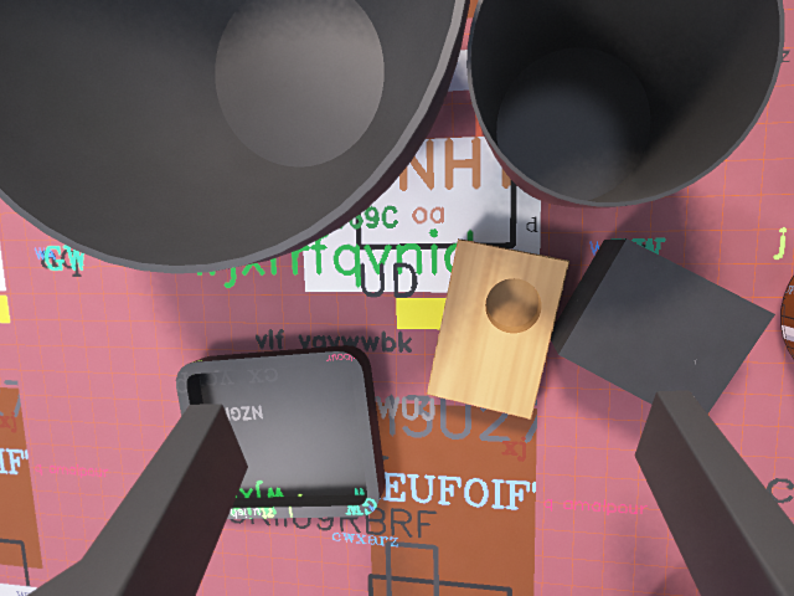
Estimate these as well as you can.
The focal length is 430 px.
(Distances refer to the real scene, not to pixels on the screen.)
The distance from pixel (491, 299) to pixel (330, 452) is 10.8 cm.
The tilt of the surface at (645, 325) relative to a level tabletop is 0 degrees.
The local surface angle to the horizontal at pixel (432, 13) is 58 degrees.
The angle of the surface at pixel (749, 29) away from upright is 4 degrees.
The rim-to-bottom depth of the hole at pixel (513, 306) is 1.4 cm.
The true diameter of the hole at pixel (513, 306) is 2.3 cm.
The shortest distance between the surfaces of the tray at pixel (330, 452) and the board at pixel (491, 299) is 2.8 cm.
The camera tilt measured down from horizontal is 75 degrees.
